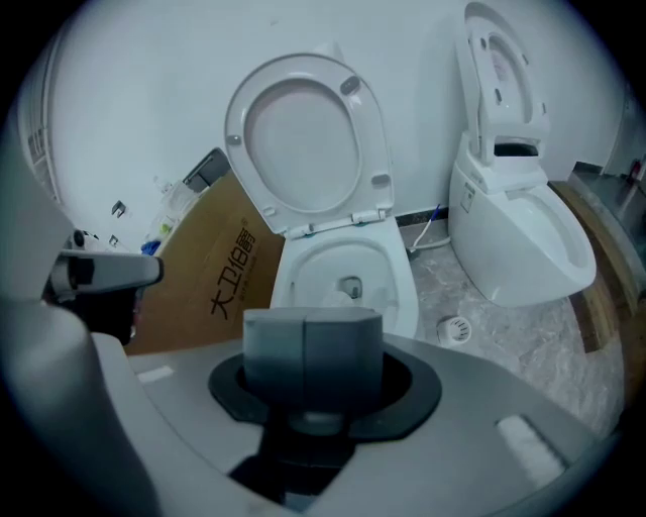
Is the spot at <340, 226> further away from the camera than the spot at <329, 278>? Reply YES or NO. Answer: NO
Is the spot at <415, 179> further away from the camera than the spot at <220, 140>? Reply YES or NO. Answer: YES
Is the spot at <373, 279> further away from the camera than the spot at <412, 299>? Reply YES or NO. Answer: YES
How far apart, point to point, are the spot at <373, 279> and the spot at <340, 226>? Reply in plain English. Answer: The distance is about 191 millimeters.
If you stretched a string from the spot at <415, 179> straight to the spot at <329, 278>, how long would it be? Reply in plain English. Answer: Approximately 598 millimeters.
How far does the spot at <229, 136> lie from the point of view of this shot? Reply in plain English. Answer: The camera is 255 millimeters from the spot at <229, 136>.
